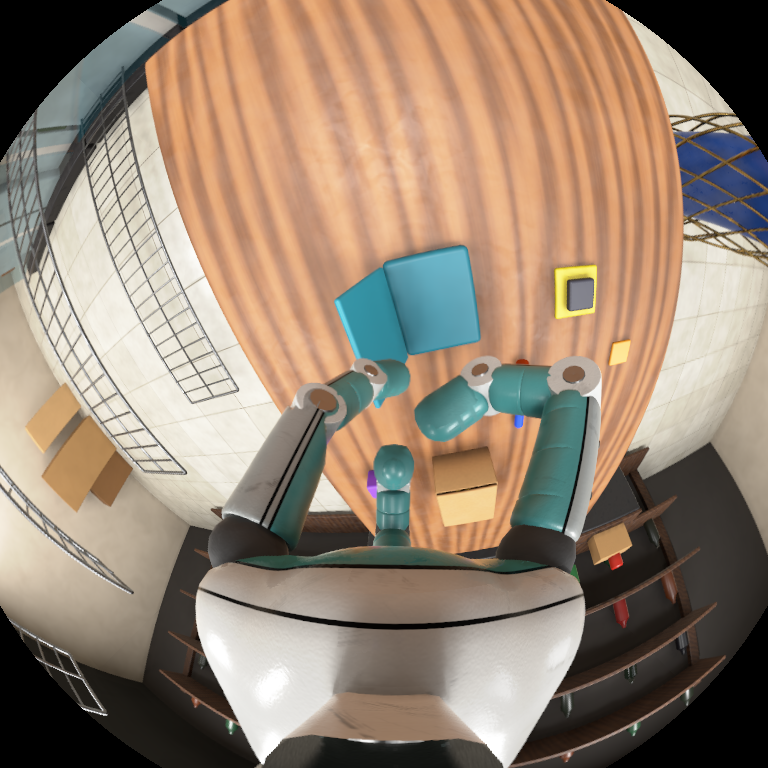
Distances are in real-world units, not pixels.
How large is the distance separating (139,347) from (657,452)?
472.5cm

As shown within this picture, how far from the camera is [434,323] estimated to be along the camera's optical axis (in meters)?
0.345

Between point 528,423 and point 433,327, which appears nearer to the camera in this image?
point 433,327

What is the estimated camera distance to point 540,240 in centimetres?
27.8

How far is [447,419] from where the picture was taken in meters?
0.088

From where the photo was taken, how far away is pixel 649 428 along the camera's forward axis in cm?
149.9

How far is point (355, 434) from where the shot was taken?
1.659ft

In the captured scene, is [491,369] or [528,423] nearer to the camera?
[491,369]

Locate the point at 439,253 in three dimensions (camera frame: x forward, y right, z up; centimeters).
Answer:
(29.0, 6.7, 15.7)

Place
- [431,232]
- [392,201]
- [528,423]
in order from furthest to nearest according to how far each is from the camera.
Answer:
[528,423], [431,232], [392,201]

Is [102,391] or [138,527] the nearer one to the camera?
[102,391]

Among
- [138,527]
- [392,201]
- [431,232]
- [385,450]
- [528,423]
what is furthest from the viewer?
[138,527]

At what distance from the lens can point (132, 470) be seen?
2485 mm

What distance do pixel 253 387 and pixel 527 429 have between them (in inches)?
54.97

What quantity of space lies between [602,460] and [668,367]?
1597 mm

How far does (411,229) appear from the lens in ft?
0.950

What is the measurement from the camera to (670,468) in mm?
1880

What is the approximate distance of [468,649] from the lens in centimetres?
1.8

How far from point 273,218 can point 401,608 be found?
1.254 ft

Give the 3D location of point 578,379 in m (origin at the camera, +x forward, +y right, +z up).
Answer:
(0.062, 0.055, 0.001)

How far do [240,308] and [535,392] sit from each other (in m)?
0.409

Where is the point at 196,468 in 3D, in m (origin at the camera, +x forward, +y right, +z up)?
(2.066, -1.825, -0.822)

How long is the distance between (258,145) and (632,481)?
10.632ft
